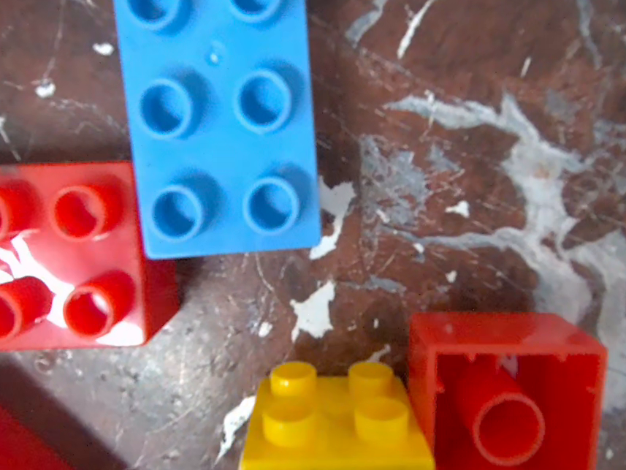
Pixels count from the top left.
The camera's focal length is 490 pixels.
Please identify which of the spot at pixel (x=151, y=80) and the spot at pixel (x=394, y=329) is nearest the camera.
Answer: the spot at pixel (x=151, y=80)
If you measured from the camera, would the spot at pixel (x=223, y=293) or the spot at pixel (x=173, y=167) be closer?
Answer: the spot at pixel (x=173, y=167)
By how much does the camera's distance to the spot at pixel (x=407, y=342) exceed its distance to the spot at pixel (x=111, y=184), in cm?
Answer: about 2.1 cm
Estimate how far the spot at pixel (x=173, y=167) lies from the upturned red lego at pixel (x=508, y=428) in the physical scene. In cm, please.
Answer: about 7.6 cm
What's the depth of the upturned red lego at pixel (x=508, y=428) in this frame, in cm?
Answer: about 9.2 cm
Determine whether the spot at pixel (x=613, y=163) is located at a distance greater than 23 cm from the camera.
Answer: no
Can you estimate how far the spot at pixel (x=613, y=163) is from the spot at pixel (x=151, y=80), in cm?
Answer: about 9.3 cm
